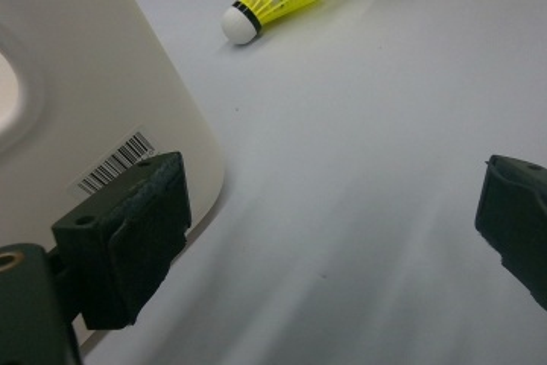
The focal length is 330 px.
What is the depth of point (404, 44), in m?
0.209
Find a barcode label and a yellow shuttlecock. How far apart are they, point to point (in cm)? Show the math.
Barcode label: pixel (135, 149), depth ≈ 11.1 cm
Yellow shuttlecock: pixel (248, 25), depth ≈ 24.5 cm
Offset across the image ≈ 10.7 cm
Depth offset = 24.5 − 11.1 = 13.4 cm
Distance = √(offset across the image² + depth offset²) = √(10.7² + 13.4²) = 17.1 cm
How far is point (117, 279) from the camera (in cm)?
6.5
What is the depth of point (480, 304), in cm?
10.9
